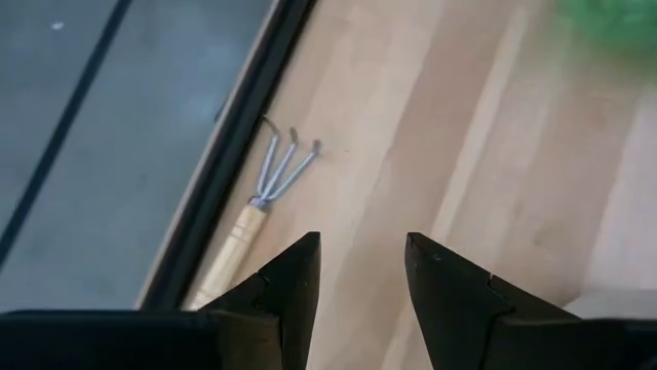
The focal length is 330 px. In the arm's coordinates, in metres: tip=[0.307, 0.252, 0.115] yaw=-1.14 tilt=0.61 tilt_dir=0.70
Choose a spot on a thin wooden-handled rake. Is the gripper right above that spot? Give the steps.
Thin wooden-handled rake: at (216, 284)
Going straight down, the gripper lands at: (380, 258)
Error right in the image: about -0.112 m
Error up in the image: about -0.019 m
Image right, in the arm's axes = (cos(yaw), sin(yaw)) = (cos(-1.14), sin(-1.14)) = (0.418, -0.909)
Image up, in the arm's axes = (-sin(yaw), cos(yaw)) = (0.909, 0.418)
Move = error right * image right + error up * image up = -0.112 * (0.418, -0.909) + (-0.019) * (0.909, 0.418) = (-0.064, 0.094) m
New position = tip + move = (0.307, 0.252) + (-0.064, 0.094) = (0.243, 0.346) m
Distance to move = sqrt((-0.064)^2 + 0.094^2) = 0.114 m
Lined up (within 0.02 m)? 0.114 >= 0.02, so no
